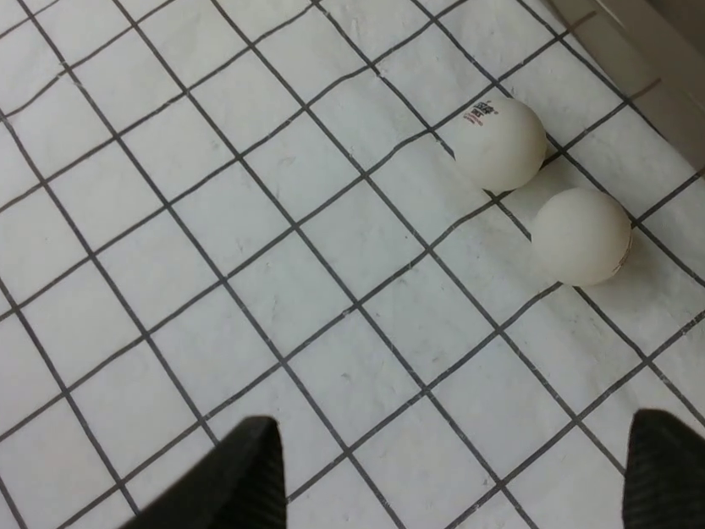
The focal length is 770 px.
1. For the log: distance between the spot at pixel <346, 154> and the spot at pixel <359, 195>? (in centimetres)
From the spot at pixel <346, 154> to the spot at pixel <359, 195> it is 2.3 centimetres.
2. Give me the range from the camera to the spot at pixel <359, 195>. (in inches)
The range from the camera to the spot at pixel <359, 195> is 13.8 inches.
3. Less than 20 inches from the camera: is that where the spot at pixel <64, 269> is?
yes
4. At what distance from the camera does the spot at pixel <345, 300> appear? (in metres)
Looking through the camera, the spot at pixel <345, 300> is about 0.333 metres away.
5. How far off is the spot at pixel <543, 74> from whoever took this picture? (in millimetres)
The spot at pixel <543, 74> is at a depth of 360 millimetres.
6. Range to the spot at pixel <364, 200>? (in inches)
The spot at pixel <364, 200> is at a depth of 13.8 inches.
